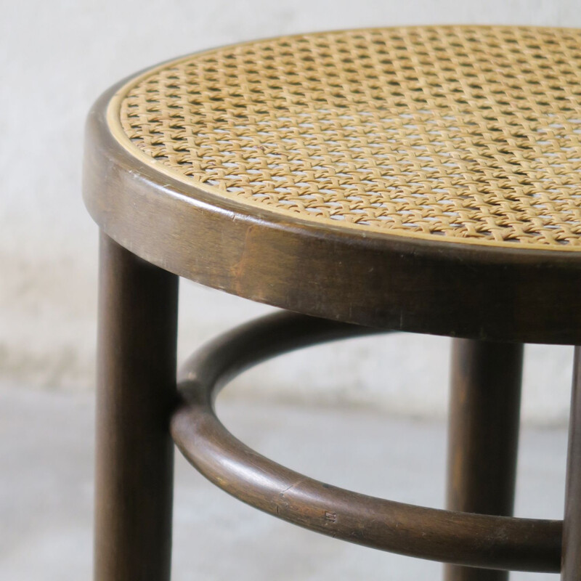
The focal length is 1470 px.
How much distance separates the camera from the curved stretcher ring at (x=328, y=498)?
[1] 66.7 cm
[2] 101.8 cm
[1]

